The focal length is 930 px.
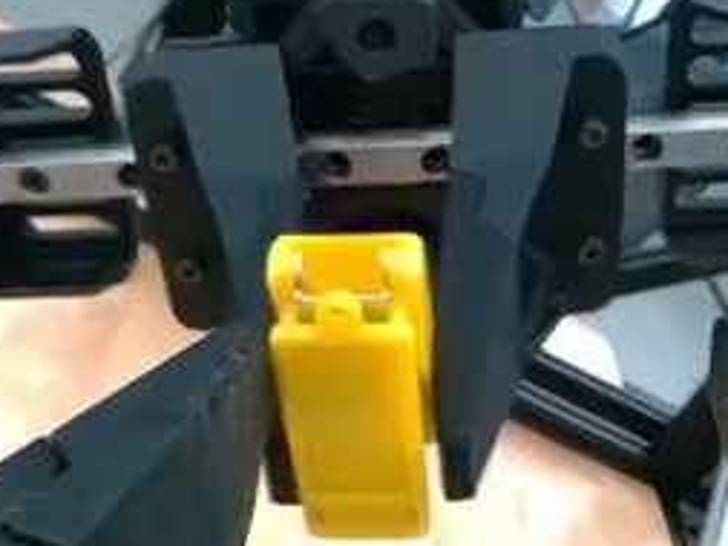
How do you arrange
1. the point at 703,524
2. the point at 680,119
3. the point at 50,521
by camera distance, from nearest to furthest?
the point at 50,521
the point at 680,119
the point at 703,524

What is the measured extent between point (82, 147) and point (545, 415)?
47.9cm

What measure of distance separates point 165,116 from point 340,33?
0.117 feet

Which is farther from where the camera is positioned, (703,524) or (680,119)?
(703,524)

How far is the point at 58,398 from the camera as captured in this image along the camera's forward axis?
1.431ft

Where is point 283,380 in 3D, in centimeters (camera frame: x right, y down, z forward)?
(-0.9, 1.2, 10.6)

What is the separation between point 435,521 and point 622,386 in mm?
242

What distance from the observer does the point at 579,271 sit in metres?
0.175

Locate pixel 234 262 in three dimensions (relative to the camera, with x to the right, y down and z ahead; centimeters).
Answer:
(-1.9, -0.2, 14.2)

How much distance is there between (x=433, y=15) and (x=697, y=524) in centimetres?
54.0

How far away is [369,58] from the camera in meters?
0.173

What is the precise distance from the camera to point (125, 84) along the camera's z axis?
0.531 feet

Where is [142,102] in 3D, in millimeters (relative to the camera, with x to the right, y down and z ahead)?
(-39, -30, 162)

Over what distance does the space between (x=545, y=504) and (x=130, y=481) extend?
0.524m

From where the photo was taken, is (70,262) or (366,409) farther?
(70,262)

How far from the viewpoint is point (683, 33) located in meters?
0.175

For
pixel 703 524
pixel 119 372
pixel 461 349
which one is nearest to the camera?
pixel 461 349

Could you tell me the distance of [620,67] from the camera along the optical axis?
0.154 meters

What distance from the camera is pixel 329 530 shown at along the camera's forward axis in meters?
0.118

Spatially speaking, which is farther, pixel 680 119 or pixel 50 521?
pixel 680 119

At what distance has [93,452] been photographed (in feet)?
0.244

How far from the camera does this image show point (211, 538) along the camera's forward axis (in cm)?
8.7
